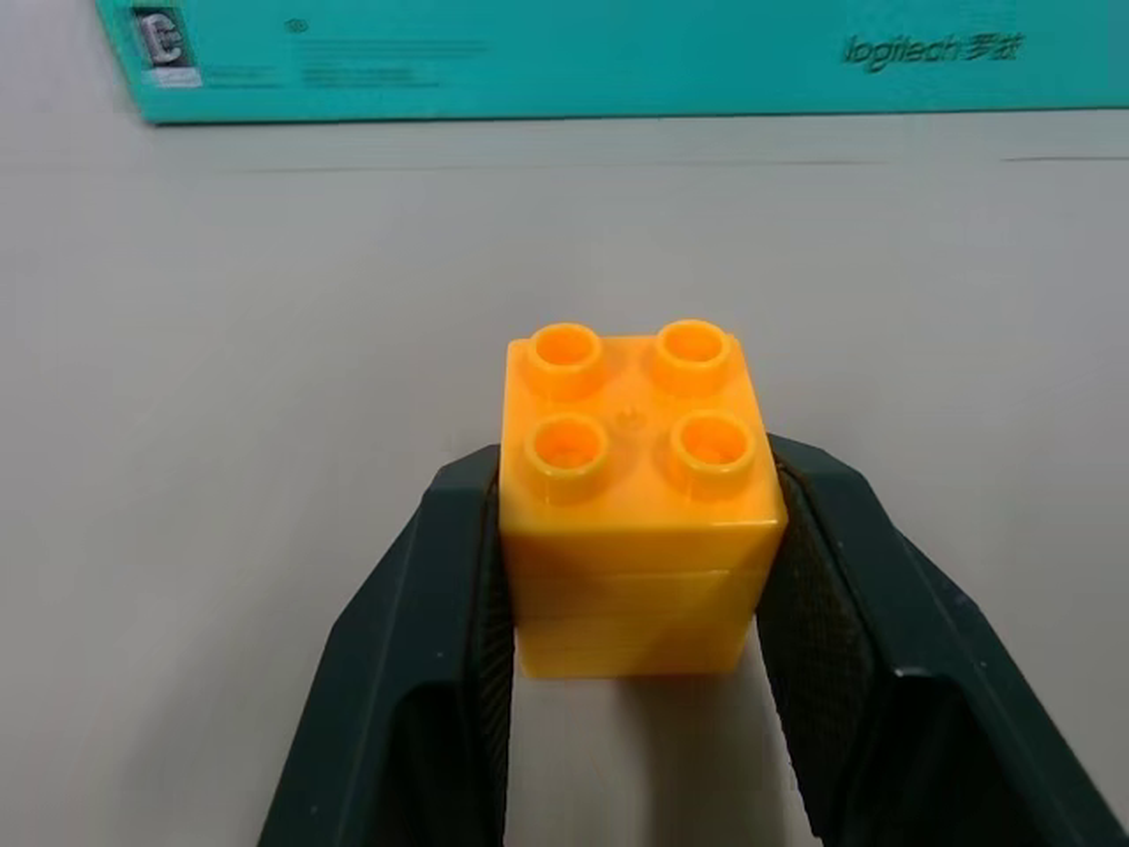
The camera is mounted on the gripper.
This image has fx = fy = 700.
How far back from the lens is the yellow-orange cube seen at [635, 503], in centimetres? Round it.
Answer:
About 8 cm from the camera.
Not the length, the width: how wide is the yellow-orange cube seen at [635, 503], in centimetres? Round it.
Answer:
Best guess: 3 cm.
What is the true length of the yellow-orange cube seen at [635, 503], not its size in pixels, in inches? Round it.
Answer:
Somewhere around 2 in.
